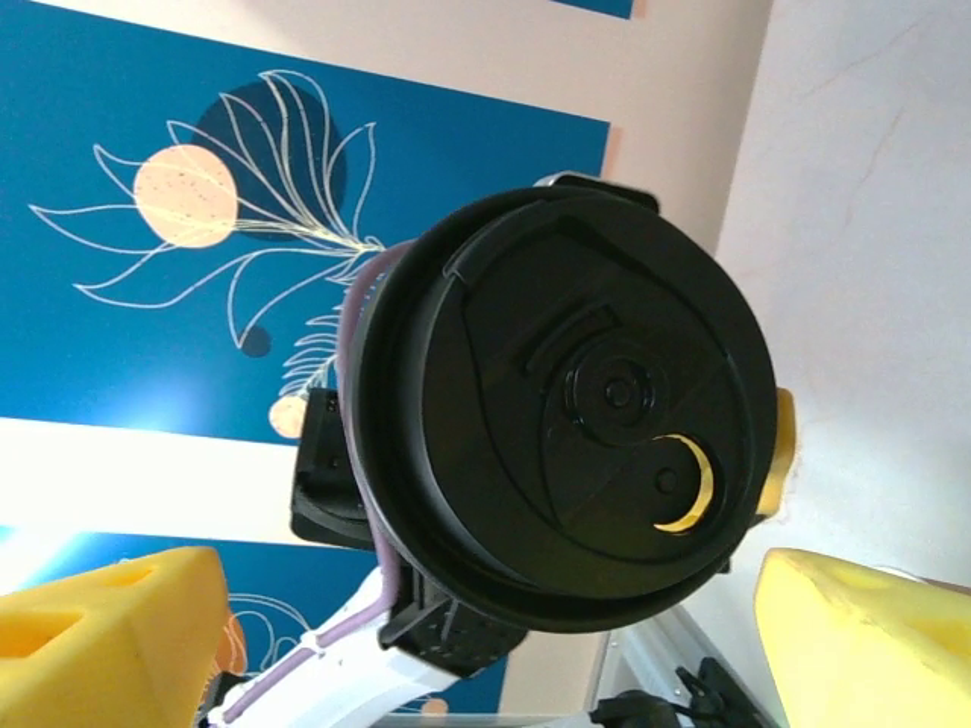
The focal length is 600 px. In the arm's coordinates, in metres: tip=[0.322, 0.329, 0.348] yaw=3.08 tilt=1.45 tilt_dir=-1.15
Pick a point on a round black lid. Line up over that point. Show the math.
Round black lid: at (584, 411)
Going straight down, the gripper lands at: (513, 578)
Gap right in the picture ≈ 0.012 m
Gap up in the picture ≈ 0.026 m
Picture right, in the arm's axes = (cos(yaw), sin(yaw)) = (cos(3.08), sin(3.08)) = (-0.998, 0.062)
Picture up, in the arm's axes = (-sin(yaw), cos(yaw)) = (-0.062, -0.998)
Move = gap right × picture right + gap up × picture up = 0.012 × (-0.998, 0.062) + 0.026 × (-0.062, -0.998) = (-0.014, -0.025) m
Goal = tip + move = (0.322, 0.329) + (-0.014, -0.025) = (0.308, 0.304) m
Length of the move = √((-0.014)² + (-0.025)²) = 0.029 m
Already lined up (within 0.02 m)? 0.029 ≥ 0.02, so no
